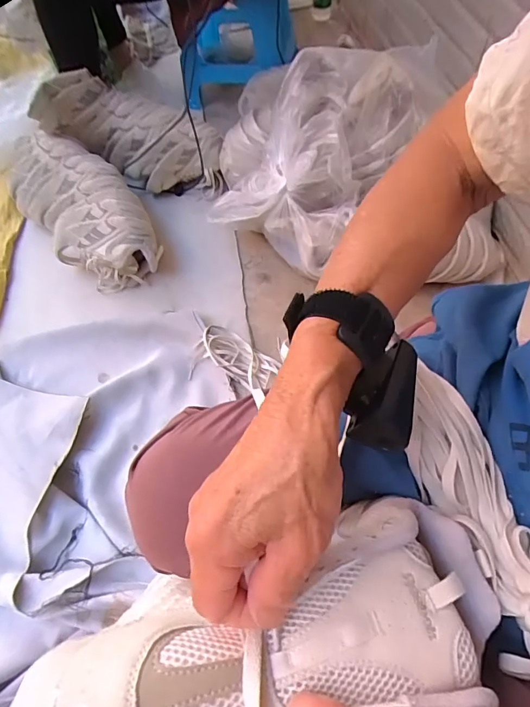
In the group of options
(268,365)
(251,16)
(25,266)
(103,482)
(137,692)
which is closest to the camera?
(137,692)

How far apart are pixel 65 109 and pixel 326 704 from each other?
118.7cm

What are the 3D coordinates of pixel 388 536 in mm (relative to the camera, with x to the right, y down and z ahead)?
(69, 102, 237)

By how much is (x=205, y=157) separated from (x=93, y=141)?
0.31 meters

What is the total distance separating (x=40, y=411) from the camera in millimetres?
755

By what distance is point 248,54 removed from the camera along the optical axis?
1.41 m

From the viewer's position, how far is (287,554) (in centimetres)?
18.7

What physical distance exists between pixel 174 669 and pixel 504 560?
0.21 meters

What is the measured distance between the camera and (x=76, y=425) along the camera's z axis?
722 millimetres

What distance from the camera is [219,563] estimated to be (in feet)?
0.61

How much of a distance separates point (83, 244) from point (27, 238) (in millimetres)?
269

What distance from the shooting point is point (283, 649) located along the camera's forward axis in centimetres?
21.0

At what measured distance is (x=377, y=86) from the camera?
0.76 meters

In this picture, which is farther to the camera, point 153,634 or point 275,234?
point 275,234

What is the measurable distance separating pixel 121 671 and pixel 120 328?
735 millimetres

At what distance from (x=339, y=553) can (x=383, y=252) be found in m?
0.17

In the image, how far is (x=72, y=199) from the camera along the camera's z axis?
0.92 meters

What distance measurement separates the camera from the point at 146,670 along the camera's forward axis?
193mm

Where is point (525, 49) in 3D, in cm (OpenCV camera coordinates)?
(12.5, -14.6, 20.4)

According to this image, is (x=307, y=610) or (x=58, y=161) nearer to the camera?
(x=307, y=610)

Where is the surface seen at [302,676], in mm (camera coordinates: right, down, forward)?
(18, 155, 203)

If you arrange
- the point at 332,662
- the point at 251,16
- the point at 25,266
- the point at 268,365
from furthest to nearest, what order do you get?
1. the point at 251,16
2. the point at 25,266
3. the point at 268,365
4. the point at 332,662

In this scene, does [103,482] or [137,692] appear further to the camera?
[103,482]
